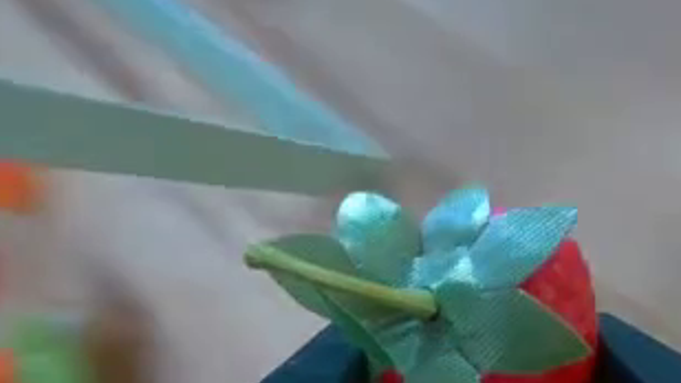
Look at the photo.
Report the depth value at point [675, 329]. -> Approx. 164 millimeters
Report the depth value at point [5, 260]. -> Approx. 330 millimeters
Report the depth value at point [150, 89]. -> Approx. 280 millimeters
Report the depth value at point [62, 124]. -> Approx. 133 millimeters
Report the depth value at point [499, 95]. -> Approx. 195 millimeters
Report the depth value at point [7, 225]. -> Approx. 330 millimeters
